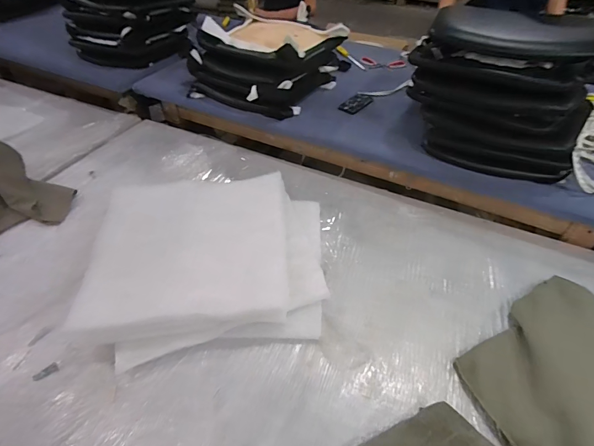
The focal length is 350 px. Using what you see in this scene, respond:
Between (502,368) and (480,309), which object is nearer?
(502,368)

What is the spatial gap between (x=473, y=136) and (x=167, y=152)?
3.631ft

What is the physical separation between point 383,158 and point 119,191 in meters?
0.898

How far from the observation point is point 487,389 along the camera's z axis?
75.6 cm

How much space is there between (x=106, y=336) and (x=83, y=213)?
518 mm

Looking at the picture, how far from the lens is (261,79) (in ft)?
4.181

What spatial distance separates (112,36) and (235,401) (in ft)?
5.280

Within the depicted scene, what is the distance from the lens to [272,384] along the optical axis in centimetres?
79.1

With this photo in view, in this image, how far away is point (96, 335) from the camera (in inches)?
32.74

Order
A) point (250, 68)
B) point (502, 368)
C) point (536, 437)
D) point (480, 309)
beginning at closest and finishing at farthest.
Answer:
point (536, 437), point (502, 368), point (480, 309), point (250, 68)

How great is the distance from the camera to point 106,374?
0.785 meters

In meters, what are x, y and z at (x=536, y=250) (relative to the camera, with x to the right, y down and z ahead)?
(0.711, 0.081, 1.030)

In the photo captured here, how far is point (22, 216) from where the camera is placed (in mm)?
1165

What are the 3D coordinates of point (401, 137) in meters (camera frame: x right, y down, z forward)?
(0.373, -0.308, 1.246)

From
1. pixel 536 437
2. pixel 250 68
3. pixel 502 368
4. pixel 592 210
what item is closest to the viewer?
pixel 536 437

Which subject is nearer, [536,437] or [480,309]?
[536,437]

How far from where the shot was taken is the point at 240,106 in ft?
4.474

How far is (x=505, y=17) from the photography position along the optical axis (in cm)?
101.4

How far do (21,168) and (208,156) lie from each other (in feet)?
2.173

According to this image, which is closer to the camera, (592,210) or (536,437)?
(536,437)

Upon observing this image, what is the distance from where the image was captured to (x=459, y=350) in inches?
33.32

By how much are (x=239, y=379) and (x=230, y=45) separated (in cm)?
113.2

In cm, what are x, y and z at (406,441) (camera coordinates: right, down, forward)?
(20.3, 40.6, 64.6)
